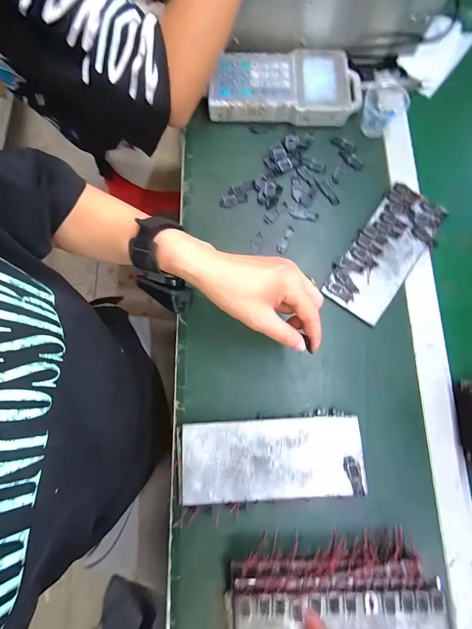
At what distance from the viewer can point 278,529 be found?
0.30 meters

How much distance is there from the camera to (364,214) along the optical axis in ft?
1.22

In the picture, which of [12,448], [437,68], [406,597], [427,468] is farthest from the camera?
[437,68]

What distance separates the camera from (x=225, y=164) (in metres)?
0.40

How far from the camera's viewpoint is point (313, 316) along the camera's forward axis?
0.25 meters

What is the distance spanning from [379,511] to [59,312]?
393 millimetres

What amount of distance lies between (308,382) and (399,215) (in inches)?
10.25

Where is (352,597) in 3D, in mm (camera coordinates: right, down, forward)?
(111, 271, 262)

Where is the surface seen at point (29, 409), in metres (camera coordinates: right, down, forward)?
(-0.147, 0.068, 0.194)

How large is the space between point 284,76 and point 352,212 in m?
0.22

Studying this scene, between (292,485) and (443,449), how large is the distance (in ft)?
0.62

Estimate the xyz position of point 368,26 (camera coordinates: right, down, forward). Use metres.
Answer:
(0.187, -0.407, 0.386)

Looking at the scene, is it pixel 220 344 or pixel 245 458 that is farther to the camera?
pixel 220 344

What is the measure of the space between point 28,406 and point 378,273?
1.280 feet

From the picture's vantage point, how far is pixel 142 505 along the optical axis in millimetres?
436

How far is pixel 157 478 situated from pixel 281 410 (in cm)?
26.9

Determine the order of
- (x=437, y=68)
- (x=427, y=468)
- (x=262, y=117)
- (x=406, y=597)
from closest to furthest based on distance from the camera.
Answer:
(x=406, y=597) < (x=427, y=468) < (x=262, y=117) < (x=437, y=68)

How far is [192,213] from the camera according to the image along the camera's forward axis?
1.263 feet

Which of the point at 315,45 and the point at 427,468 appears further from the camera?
the point at 315,45

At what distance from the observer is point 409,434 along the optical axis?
33.1cm

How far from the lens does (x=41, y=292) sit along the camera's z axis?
233 millimetres

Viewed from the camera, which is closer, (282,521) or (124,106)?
(282,521)

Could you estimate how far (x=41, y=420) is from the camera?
0.664ft
